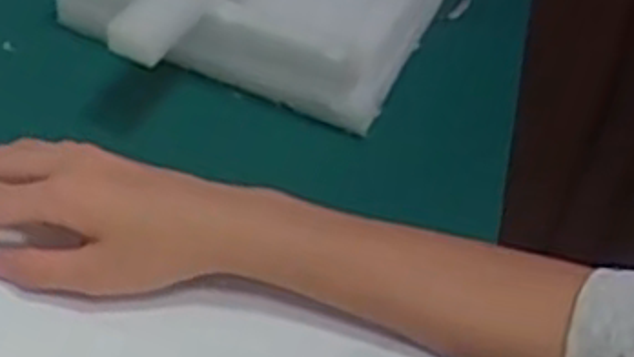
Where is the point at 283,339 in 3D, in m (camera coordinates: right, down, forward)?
(-0.015, 0.069, 0.480)

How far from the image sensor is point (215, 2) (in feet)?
1.93

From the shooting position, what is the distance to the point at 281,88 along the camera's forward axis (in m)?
0.58

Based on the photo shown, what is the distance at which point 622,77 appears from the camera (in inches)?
50.18

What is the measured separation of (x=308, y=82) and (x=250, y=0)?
55mm

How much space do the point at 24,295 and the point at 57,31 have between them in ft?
0.68

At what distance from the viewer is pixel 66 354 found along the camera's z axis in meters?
0.46

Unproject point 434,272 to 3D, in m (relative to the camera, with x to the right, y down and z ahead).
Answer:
(0.049, 0.039, 0.475)

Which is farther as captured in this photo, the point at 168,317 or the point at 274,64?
the point at 274,64

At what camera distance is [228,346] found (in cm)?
47.1

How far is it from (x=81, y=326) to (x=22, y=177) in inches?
2.72

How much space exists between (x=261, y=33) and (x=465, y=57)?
179mm

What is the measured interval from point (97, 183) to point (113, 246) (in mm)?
28

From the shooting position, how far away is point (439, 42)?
69.4 centimetres

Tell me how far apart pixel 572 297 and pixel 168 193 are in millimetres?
176

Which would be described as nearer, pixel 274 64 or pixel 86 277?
pixel 86 277

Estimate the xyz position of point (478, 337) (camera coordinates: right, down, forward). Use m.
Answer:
(0.066, 0.065, 0.469)

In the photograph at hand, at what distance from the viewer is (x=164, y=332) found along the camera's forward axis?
468 mm

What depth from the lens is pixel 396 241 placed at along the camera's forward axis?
0.48 meters

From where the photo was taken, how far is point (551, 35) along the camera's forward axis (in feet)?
3.89
